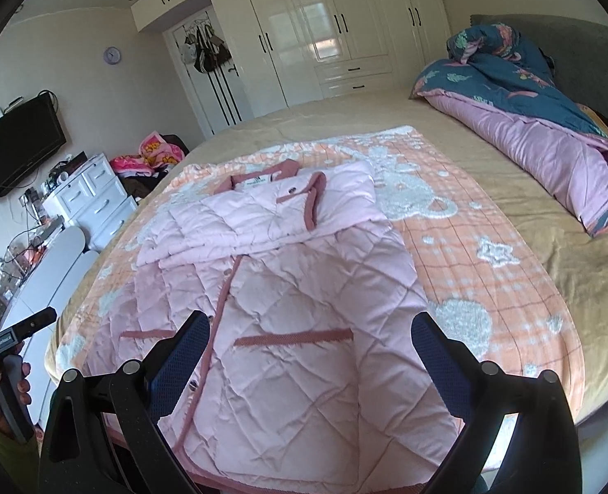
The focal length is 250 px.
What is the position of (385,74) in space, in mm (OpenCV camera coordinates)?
(837, -1808, 2080)

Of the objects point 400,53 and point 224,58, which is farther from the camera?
point 224,58

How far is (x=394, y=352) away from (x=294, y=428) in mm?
116

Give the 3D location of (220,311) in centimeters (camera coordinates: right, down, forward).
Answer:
(-11.7, 9.0, 33.2)

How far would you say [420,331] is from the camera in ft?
0.307

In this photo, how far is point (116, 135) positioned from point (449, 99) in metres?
2.543

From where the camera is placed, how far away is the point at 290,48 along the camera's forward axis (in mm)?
1990

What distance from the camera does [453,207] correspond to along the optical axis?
382 mm

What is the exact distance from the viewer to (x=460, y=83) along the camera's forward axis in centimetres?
68.5

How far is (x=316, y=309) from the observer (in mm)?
288

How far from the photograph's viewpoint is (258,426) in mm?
194

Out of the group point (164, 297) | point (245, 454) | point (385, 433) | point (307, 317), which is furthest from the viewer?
point (164, 297)

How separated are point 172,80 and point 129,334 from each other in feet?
11.435

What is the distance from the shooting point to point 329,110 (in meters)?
1.218

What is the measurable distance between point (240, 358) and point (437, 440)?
21.9 cm

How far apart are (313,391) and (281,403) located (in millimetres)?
34

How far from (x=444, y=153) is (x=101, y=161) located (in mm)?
1988

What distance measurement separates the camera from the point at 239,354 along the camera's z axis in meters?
0.267

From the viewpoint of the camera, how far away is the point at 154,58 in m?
2.049

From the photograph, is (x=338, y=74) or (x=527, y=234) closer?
(x=527, y=234)

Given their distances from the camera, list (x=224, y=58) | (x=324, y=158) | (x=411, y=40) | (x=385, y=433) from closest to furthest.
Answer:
1. (x=385, y=433)
2. (x=324, y=158)
3. (x=411, y=40)
4. (x=224, y=58)

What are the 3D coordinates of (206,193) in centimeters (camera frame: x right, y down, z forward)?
(-31.6, -17.3, 76.2)
